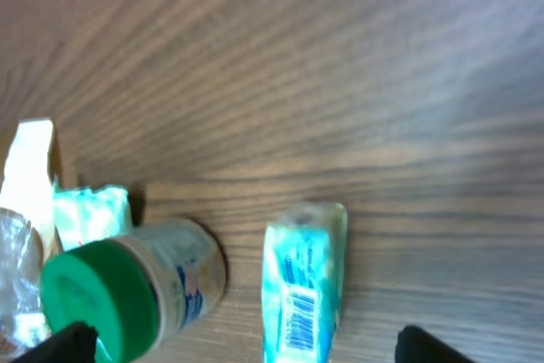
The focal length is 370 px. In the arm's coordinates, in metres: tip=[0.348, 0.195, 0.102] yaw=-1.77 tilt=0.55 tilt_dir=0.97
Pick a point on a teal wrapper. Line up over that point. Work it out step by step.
Teal wrapper: at (303, 269)
Where the gripper would land: (336, 261)
Offset right in the picture ≈ -0.012 m
Offset up in the picture ≈ -0.003 m
Picture right, in the arm's axes = (cos(yaw), sin(yaw)) = (cos(-1.77), sin(-1.77)) = (-0.198, -0.980)
Picture up, in the arm's axes = (-sin(yaw), cos(yaw)) = (0.980, -0.198)
Move = offset right × picture right + offset up × picture up = -0.012 × (-0.198, -0.980) + (-0.003) × (0.980, -0.198) = (-0.001, 0.012) m
Target = tip + move = (0.348, 0.195) + (-0.001, 0.012) = (0.347, 0.207) m
Length of the move = √((-0.001)² + 0.012²) = 0.012 m
Already lined up (within 0.02 m)? 0.012 < 0.02, so yes
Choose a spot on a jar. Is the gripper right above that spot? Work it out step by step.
Jar: at (135, 284)
Where the gripper would land: (336, 261)
Offset right in the picture ≈ -0.090 m
Offset up in the picture ≈ -0.021 m
Picture right, in the arm's axes = (cos(yaw), sin(yaw)) = (cos(-1.77), sin(-1.77)) = (-0.198, -0.980)
Picture up, in the arm's axes = (-sin(yaw), cos(yaw)) = (0.980, -0.198)
Move = offset right × picture right + offset up × picture up = -0.090 × (-0.198, -0.980) + (-0.021) × (0.980, -0.198) = (-0.003, 0.092) m
Target = tip + move = (0.348, 0.195) + (-0.003, 0.092) = (0.345, 0.287) m
Length of the move = √((-0.003)² + 0.092²) = 0.092 m
Lined up (within 0.02 m)? 0.092 ≥ 0.02, so no
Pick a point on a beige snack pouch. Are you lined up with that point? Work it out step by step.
Beige snack pouch: at (14, 165)
Where the gripper would land: (336, 261)
Offset right in the picture ≈ -0.283 m
Offset up in the picture ≈ 0.018 m
Picture right, in the arm's axes = (cos(yaw), sin(yaw)) = (cos(-1.77), sin(-1.77)) = (-0.198, -0.980)
Picture up, in the arm's axes = (-sin(yaw), cos(yaw)) = (0.980, -0.198)
Move = offset right × picture right + offset up × picture up = -0.283 × (-0.198, -0.980) + 0.018 × (0.980, -0.198) = (0.074, 0.274) m
Target = tip + move = (0.348, 0.195) + (0.074, 0.274) = (0.422, 0.469) m
Length of the move = √(0.074² + 0.274²) = 0.284 m
Lined up (within 0.02 m)? 0.284 ≥ 0.02, so no
